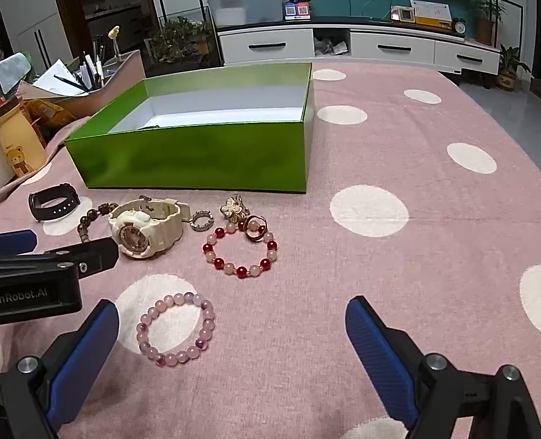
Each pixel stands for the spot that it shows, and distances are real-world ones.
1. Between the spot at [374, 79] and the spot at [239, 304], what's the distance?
It comes to 51.7 cm.
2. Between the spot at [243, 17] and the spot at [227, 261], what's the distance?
It comes to 189.2 cm.
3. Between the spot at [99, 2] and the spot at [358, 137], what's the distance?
It comes to 440.8 cm.
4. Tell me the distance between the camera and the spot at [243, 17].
That's 159.3 cm.
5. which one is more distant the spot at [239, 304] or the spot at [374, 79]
The spot at [374, 79] is more distant.
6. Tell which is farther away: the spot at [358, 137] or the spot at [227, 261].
The spot at [358, 137] is the more distant one.
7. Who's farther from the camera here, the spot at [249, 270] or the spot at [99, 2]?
The spot at [99, 2], it's more distant.
